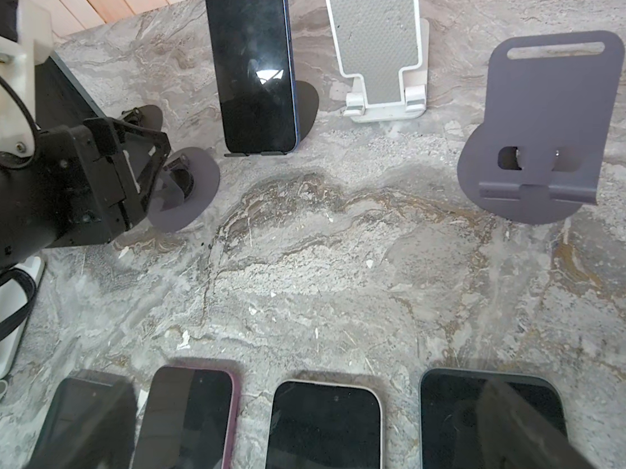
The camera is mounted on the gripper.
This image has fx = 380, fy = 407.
Q1. From the camera's view, compared with the empty grey stand located at (546, 131), is the blue-edged phone located at (255, 50) right or left?
A1. left

Q2. versus the empty grey stand located at (546, 131), is the blue-edged phone located at (255, 50) farther or closer in camera depth?
A2. farther

Q3. On the image's horizontal axis, does the empty grey stand located at (546, 131) fall left or right of the empty white stand located at (378, 44)?
A3. right

Q4. Up or down: where is the blue-edged phone located at (255, 50) in the image relative to the empty grey stand located at (546, 131)?
A4. up

